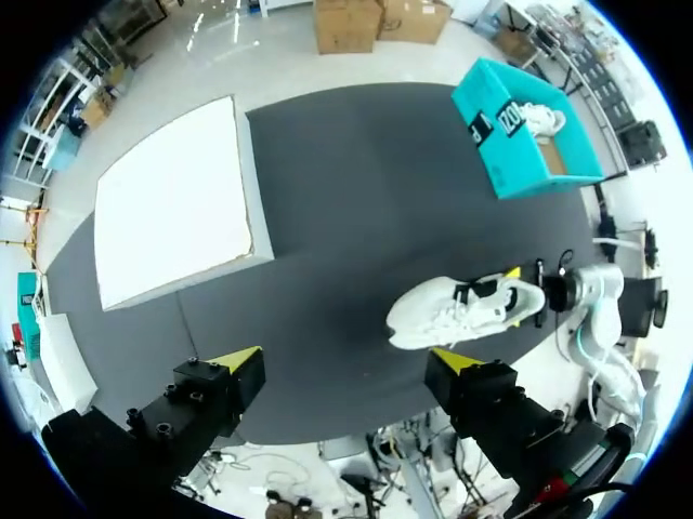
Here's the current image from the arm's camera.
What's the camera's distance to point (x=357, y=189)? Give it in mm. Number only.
380
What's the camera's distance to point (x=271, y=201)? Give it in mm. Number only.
368
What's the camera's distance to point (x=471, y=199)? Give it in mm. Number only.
398
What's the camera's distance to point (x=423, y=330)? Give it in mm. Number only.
320
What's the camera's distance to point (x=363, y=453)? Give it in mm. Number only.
817
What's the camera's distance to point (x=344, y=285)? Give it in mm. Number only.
378
